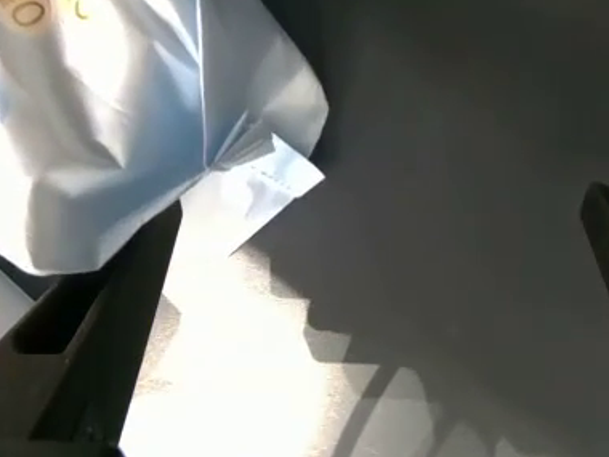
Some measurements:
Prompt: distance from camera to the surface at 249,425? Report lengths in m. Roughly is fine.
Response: ~0.19 metres

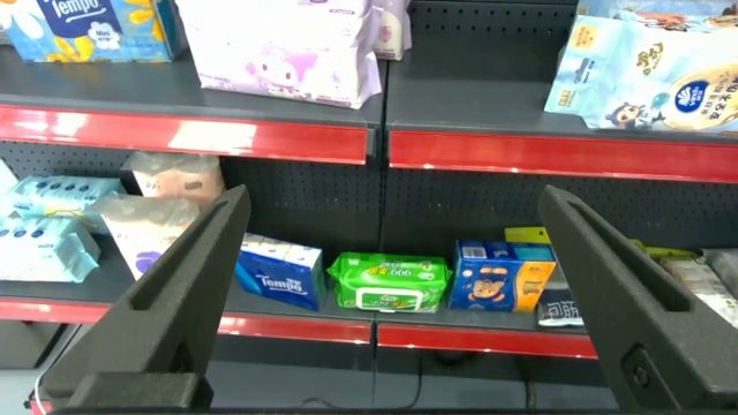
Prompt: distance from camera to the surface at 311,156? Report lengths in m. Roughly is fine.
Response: ~0.41 metres

